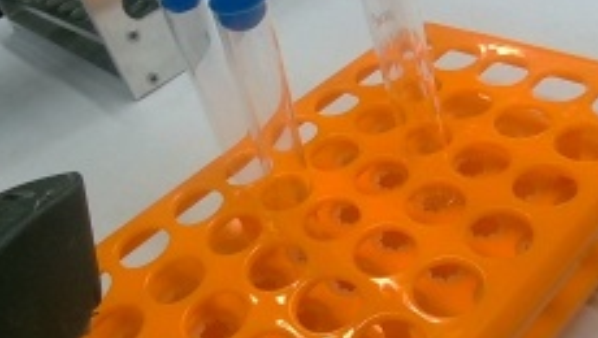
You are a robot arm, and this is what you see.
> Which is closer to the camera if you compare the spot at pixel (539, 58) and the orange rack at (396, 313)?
orange rack at (396, 313)
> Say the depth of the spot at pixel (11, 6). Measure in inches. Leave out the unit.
19.1
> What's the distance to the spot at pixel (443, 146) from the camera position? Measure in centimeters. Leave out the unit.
18.3
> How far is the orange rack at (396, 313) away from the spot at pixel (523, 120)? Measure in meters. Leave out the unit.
0.088
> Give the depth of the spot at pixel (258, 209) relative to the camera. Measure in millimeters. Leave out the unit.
186
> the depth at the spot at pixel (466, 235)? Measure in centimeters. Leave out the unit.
15.5
